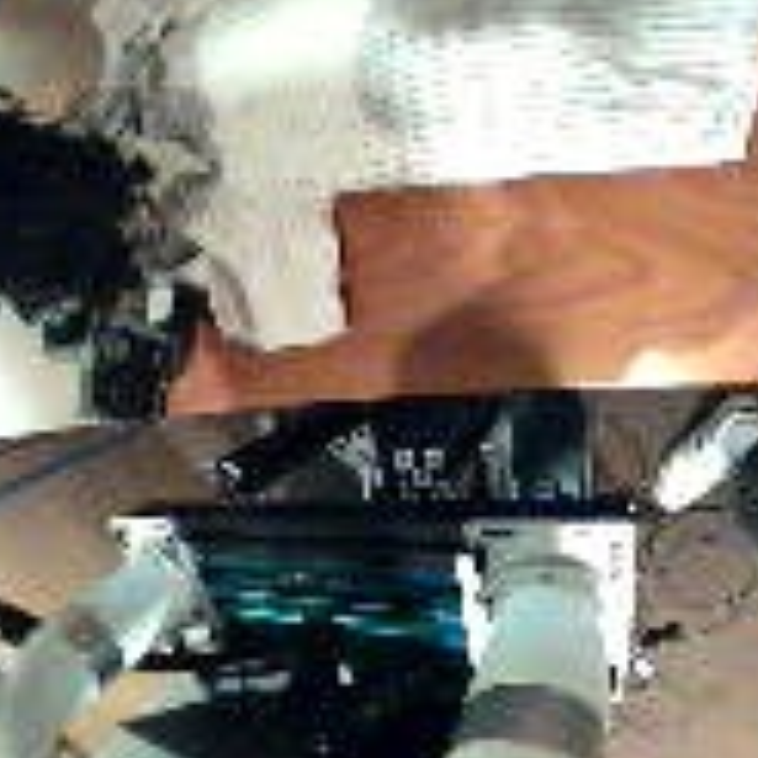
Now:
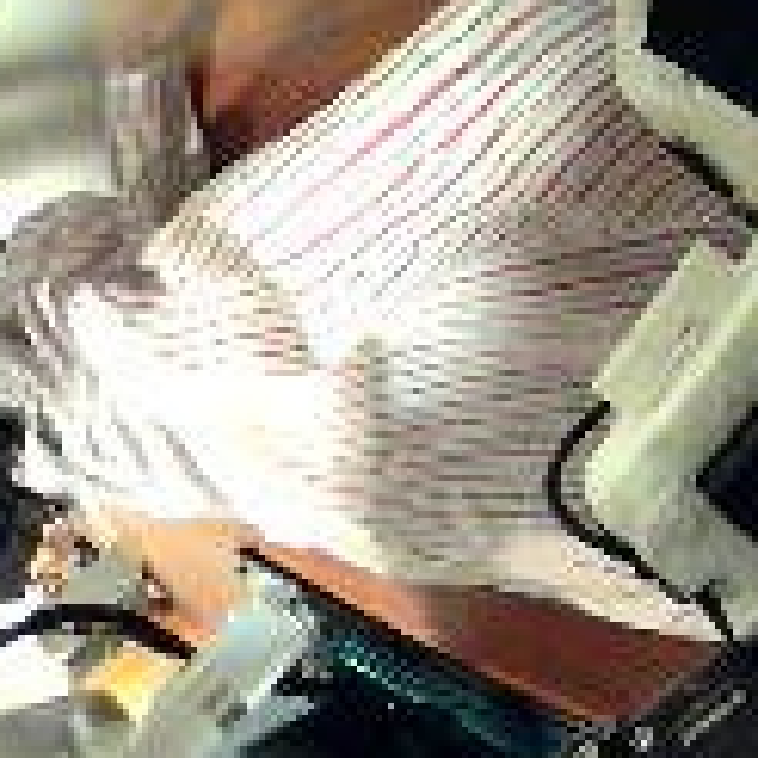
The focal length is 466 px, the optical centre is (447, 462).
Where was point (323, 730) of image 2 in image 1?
[216, 711]
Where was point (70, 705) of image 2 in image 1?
out of view
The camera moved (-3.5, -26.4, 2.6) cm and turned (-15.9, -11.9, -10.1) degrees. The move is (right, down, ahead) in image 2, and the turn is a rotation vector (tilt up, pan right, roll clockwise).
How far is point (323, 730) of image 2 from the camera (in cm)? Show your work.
Match in image 1: (216, 711)
Lens distortion: too large to triangulate
Depth by eye ≈ 58.2 cm
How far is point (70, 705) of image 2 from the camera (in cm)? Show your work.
Match in image 1: out of view, so can't triangulate
Depth by eye ≈ 39.7 cm
